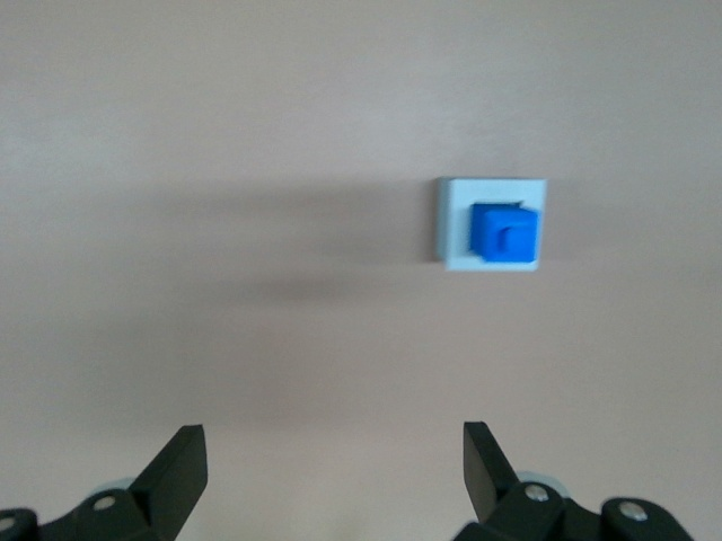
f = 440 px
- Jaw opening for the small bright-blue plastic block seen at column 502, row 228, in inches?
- 2.4 inches
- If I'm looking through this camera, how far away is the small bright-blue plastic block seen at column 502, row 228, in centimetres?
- 38.3 centimetres
